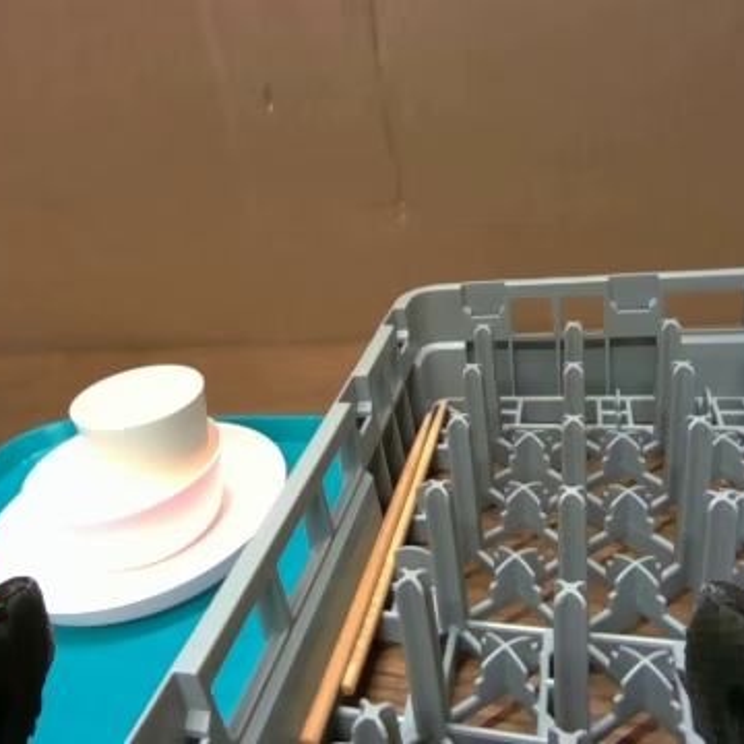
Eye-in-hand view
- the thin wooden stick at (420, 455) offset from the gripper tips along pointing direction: 283 mm
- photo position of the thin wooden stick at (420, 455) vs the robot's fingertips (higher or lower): higher
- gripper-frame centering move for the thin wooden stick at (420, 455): right 31 mm, down 149 mm
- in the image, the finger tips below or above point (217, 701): above
